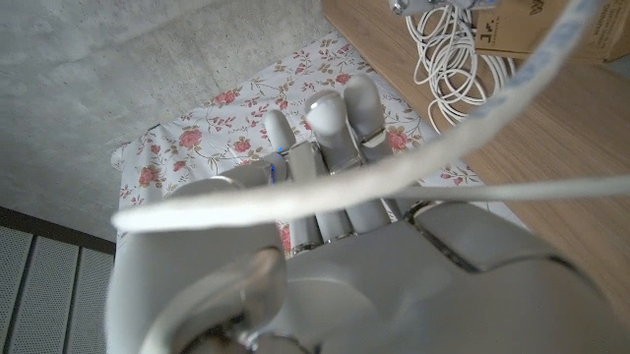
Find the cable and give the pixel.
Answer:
[395, 172]

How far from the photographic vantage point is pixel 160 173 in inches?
26.37

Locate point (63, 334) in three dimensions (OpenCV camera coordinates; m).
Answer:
(-1.055, 0.599, 0.938)

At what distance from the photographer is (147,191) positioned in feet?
2.082

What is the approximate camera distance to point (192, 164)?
2.185 feet

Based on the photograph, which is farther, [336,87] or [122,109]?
[122,109]

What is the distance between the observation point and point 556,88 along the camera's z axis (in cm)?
30.4

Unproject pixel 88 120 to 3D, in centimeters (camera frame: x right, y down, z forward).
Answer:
(-84.6, -21.8, 83.4)

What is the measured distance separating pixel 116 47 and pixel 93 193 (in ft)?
2.270

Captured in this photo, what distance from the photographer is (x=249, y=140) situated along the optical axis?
68.3cm

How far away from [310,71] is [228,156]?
41.7 centimetres

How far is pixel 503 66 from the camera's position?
1.115ft

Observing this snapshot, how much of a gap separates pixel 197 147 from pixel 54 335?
100.4 cm

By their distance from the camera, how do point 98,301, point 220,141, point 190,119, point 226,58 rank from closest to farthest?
1. point 220,141
2. point 190,119
3. point 226,58
4. point 98,301

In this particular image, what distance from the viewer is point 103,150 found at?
936 millimetres

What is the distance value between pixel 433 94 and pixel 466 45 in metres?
0.146

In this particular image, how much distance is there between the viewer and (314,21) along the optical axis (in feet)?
2.969

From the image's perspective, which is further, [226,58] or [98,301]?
[98,301]
